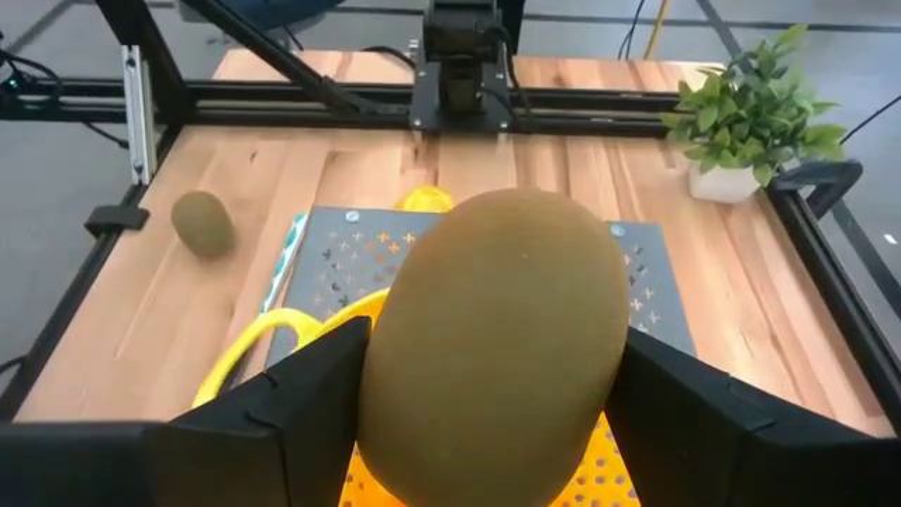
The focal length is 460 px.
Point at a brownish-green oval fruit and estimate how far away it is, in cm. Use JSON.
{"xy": [499, 340], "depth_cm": 7.9}
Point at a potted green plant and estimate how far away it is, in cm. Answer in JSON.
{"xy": [739, 124], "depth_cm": 43.1}
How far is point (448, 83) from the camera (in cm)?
54.1
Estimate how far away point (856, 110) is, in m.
1.98
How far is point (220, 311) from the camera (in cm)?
42.7
